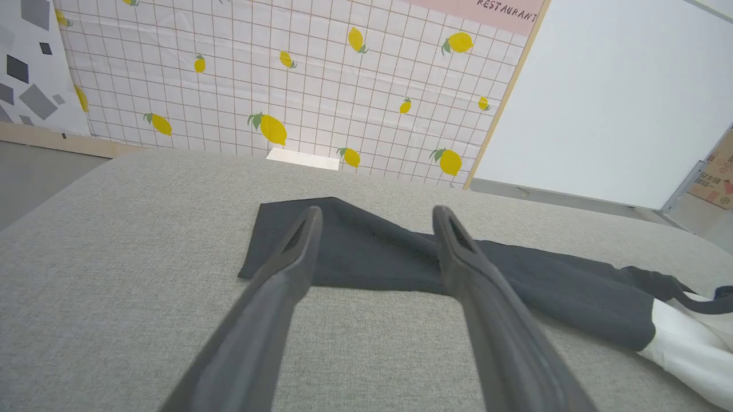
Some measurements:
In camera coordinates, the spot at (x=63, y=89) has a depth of 794 millimeters.
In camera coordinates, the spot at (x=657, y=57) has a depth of 971 millimeters.
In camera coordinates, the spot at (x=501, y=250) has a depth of 317 millimeters.
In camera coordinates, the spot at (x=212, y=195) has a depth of 314 millimeters.
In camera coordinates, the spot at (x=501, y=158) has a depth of 1185 millimeters.
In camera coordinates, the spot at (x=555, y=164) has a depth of 1211 millimeters.
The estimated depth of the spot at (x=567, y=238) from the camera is 381 millimeters.
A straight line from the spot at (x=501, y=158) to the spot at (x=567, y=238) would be 886 millimeters long.
